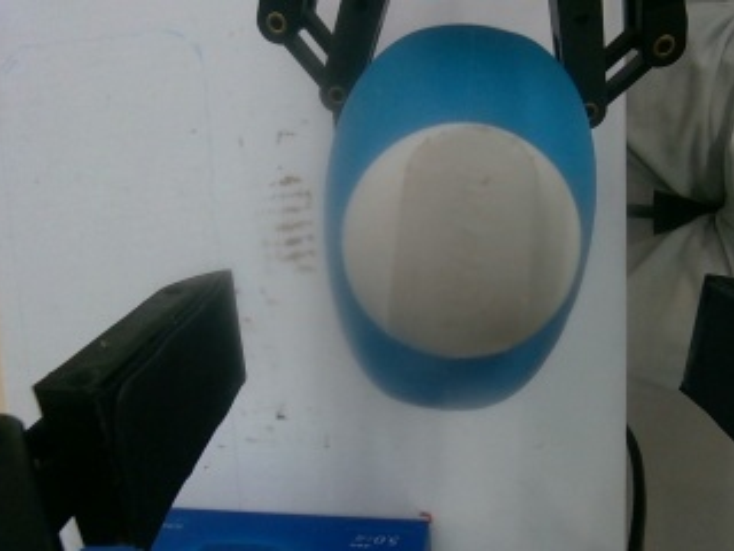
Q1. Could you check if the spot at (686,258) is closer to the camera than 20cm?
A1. No.

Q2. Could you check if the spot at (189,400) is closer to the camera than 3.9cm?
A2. No.

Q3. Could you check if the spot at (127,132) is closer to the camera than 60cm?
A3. Yes.

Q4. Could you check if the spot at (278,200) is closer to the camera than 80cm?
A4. Yes.

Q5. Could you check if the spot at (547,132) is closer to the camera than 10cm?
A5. Yes.

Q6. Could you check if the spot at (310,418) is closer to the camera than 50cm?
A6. Yes.

